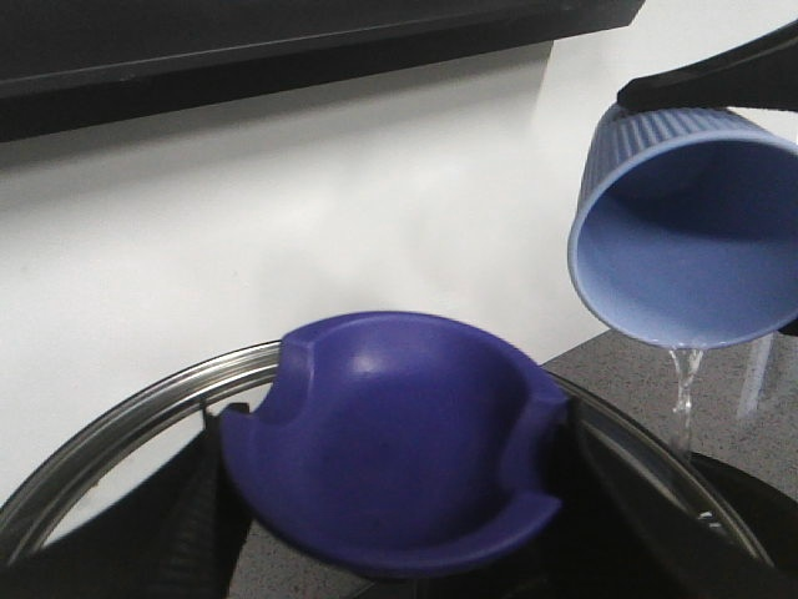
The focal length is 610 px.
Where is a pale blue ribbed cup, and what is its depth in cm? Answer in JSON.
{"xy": [682, 243], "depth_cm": 26.4}
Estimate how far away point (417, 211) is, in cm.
44.5
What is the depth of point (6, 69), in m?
0.24
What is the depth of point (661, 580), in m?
0.07
